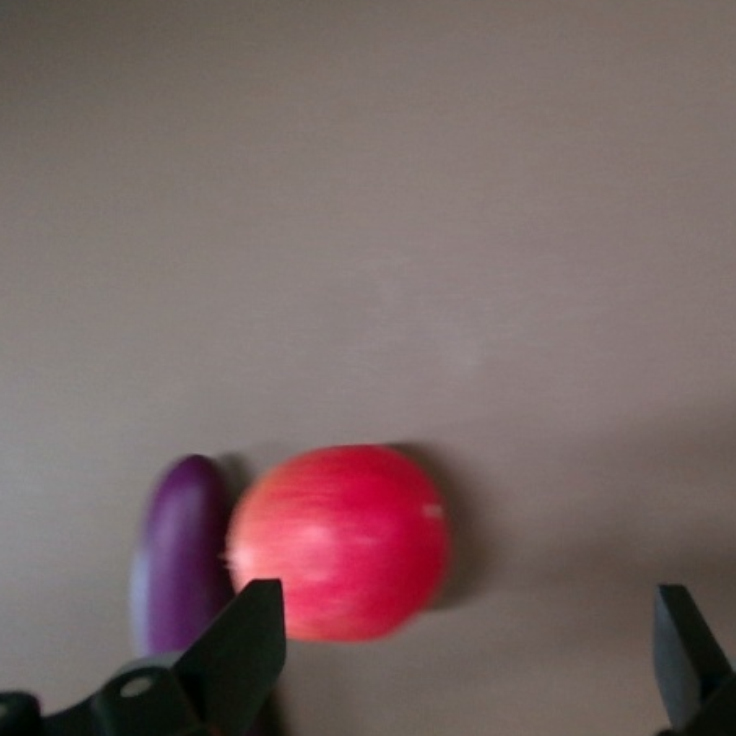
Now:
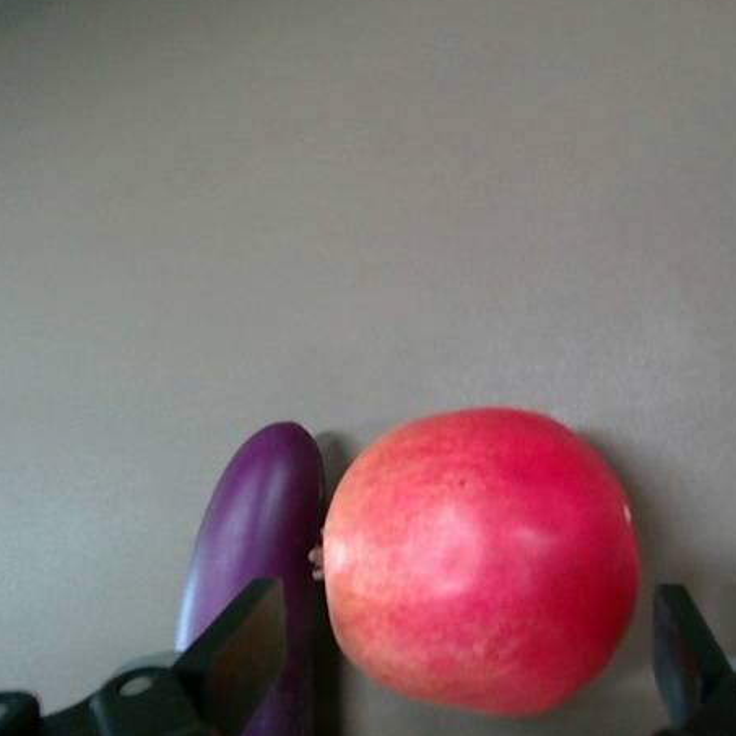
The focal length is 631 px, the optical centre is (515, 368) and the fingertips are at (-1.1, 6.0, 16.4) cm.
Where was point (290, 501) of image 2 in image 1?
[203, 517]
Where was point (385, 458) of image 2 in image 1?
[268, 498]
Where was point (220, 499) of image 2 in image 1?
[150, 520]
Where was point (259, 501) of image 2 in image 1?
[181, 520]
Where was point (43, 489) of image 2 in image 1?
out of view
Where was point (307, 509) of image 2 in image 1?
[216, 520]
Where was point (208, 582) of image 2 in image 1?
[153, 582]
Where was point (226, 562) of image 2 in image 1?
[164, 568]
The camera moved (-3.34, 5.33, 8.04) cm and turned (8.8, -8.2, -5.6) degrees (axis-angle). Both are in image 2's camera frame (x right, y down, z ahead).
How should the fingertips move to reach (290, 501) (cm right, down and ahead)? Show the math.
Match in image 1: (203, 517)
Lens distortion: small
Corrected for the turn = (203, 517) rotated by (-8.8, 8.2, 5.6) degrees = (281, 584)
Shift in y = 584 - 501 = 83 px
Pixels from centre = 584 - 368 = 216 px
Depth = (focal length * move down - pixels from centre * move ahead) / shift = (631 * 5.33 - 216 * 8.04) / 83 = (3363.23 - 1736.64) / 83 = 1626.59 / 83 = 19.6 cm
Right of the camera = (x - centre x) * depth / focal length = (290 - 515) * 19.6 / 631 = -7.0 cm
Down from the camera = (y - centre y) * depth / focal length = (501 - 368) * 19.6 / 631 = 4.1 cm
From the fingertips = (right, down, depth) - fingertips = (-7.0, 4.1, 19.6) - (-1.1, 6.0, 16.4) = (-5.9, -1.9, 3.2) cm
Would closing now pinch that exact spot? no
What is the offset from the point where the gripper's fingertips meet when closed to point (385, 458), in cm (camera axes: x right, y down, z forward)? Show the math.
Match in image 1: (268, 498)
Lens distortion: small
Corrected for the turn = (268, 498) rotated by (-8.8, 8.2, 5.6) degrees = (344, 574)
Shift in y = 574 - 458 = 116 px
Pixels from centre = 574 - 368 = 206 px
Depth = (focal length * move down - pixels from centre * move ahead) / shift = (631 * 5.33 - 206 * 8.04) / 116 = (3363.23 - 1656.24) / 116 = 1706.99 / 116 = 14.7 cm
Right of the camera = (x - centre x) * depth / focal length = (385 - 515) * 14.7 / 631 = -3.0 cm
Down from the camera = (y - centre y) * depth / focal length = (458 - 368) * 14.7 / 631 = 2.1 cm
From the fingertips = (right, down, depth) - fingertips = (-3.0, 2.1, 14.7) - (-1.1, 6.0, 16.4) = (-1.9, -3.9, -1.7) cm
Would closing now pinch that exact spot? no
